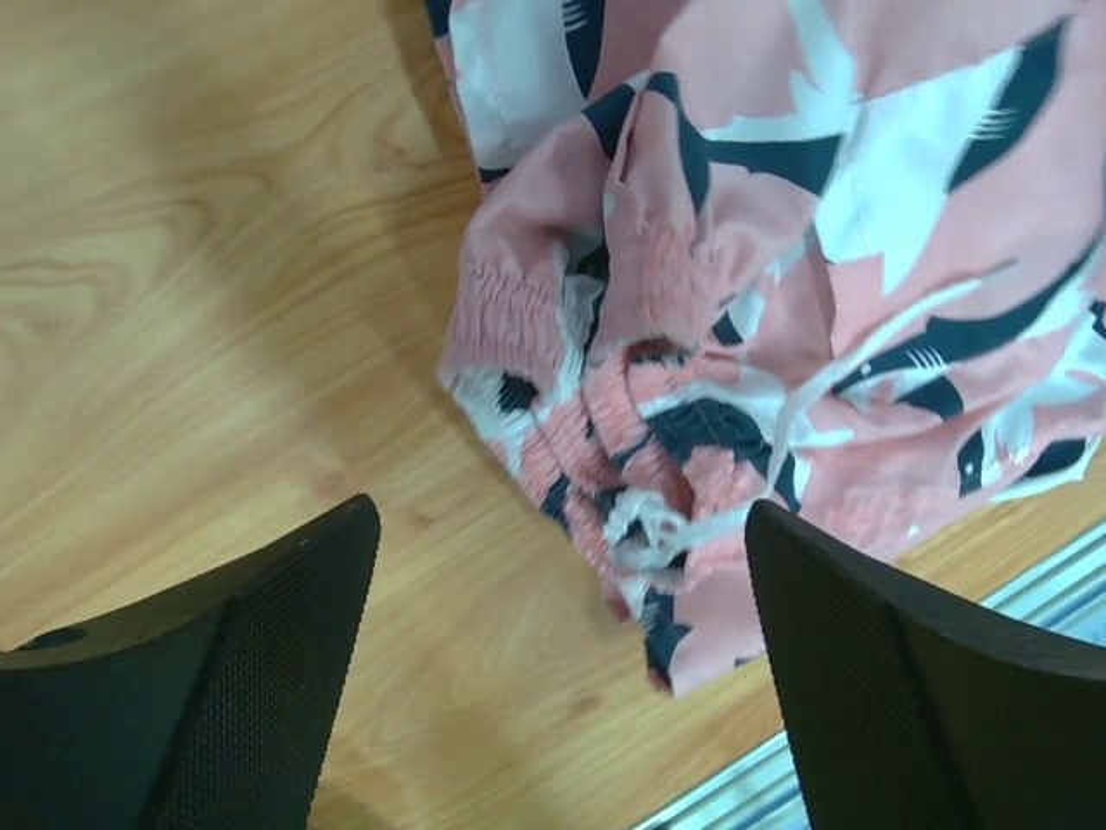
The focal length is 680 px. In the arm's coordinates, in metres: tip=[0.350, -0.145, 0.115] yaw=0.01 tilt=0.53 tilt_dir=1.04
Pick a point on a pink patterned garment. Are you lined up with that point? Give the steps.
Pink patterned garment: at (723, 294)
Spot straight below the gripper: (499, 404)
Gap right in the picture ≈ 0.054 m
Gap up in the picture ≈ 0.037 m
Picture right, in the arm's axes = (cos(yaw), sin(yaw)) = (cos(0.01), sin(0.01)) = (1.000, 0.010)
Picture up, in the arm's axes = (-sin(yaw), cos(yaw)) = (-0.010, 1.000)
Move = gap right × picture right + gap up × picture up = 0.054 × (1.000, 0.010) + 0.037 × (-0.010, 1.000) = (0.054, 0.038) m
Goal = tip + move = (0.350, -0.145) + (0.054, 0.038) = (0.404, -0.107) m
Length of the move = √(0.054² + 0.038²) = 0.066 m
Lined up (within 0.02 m)? 0.066 ≥ 0.02, so no
